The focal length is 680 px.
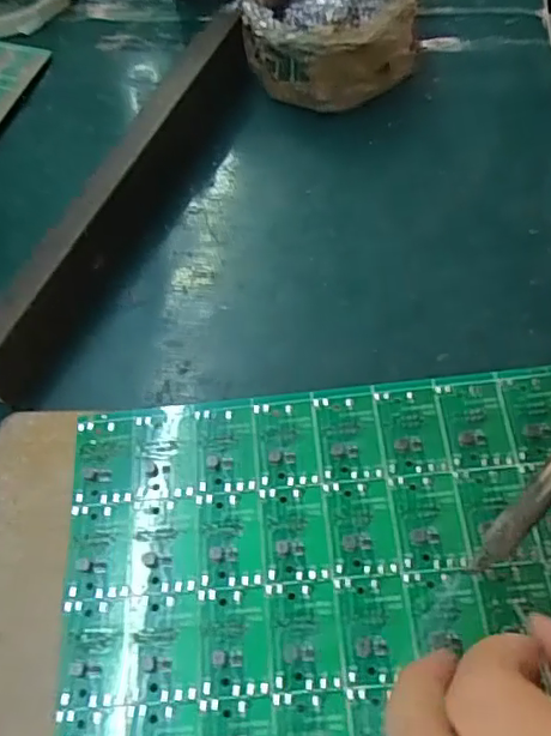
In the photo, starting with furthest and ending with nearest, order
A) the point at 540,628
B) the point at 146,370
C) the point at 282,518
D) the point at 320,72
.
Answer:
the point at 320,72 > the point at 146,370 > the point at 282,518 > the point at 540,628

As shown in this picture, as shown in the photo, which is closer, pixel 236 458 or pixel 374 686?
pixel 374 686

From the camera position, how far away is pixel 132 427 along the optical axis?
240 millimetres

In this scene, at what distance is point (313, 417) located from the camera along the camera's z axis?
0.775 feet

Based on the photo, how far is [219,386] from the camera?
0.267 meters

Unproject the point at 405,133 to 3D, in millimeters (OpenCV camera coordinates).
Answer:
(61, -111, 319)

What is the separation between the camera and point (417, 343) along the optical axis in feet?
0.893

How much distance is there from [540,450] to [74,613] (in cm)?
15.8

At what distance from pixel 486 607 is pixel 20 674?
5.71 inches

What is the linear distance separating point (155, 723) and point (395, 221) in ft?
0.700

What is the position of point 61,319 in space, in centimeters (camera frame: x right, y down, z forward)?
(-8.5, -1.9, 26.7)

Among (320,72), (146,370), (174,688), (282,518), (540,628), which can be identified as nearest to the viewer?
(540,628)

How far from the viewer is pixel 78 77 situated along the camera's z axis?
35.0 centimetres

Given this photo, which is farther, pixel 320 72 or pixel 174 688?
pixel 320 72

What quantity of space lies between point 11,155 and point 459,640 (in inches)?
11.47

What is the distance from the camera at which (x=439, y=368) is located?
26.7 cm

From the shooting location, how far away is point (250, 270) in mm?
293

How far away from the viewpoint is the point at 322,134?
325 millimetres

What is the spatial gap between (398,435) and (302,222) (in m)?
0.118

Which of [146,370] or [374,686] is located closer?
[374,686]

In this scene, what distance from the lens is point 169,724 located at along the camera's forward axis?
196mm

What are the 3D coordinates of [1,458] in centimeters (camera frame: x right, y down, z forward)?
(-10.0, 3.3, 24.7)
